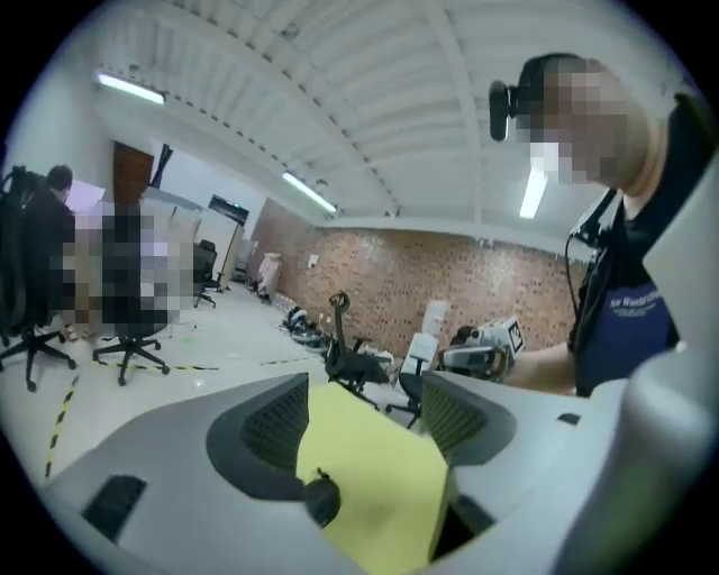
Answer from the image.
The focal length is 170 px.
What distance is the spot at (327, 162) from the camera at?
About 229.9 centimetres.
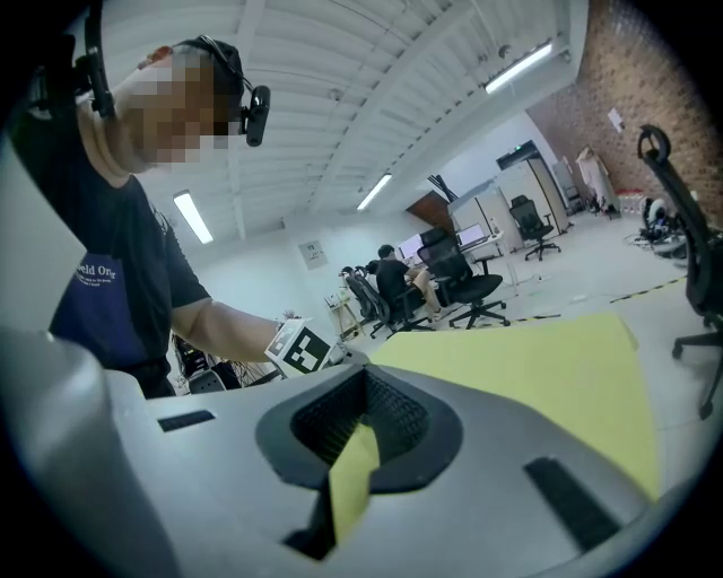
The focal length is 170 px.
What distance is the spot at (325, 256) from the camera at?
About 363.2 centimetres.
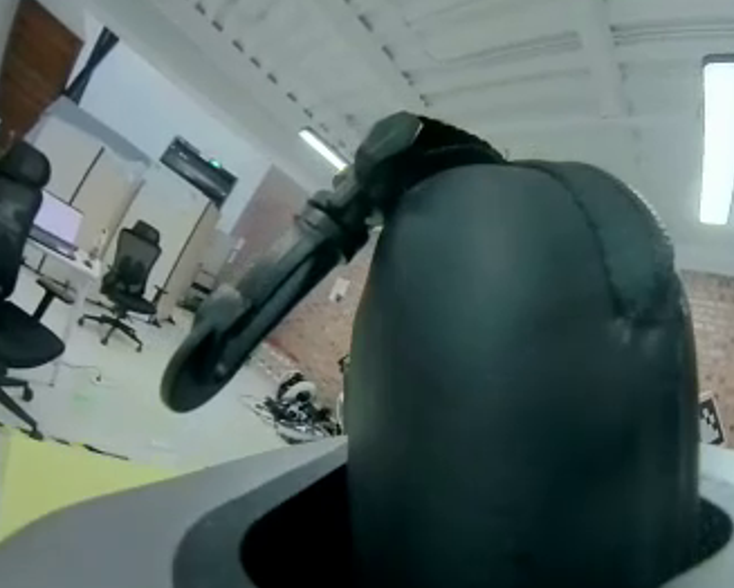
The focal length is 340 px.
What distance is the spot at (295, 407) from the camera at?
About 374.8 centimetres.
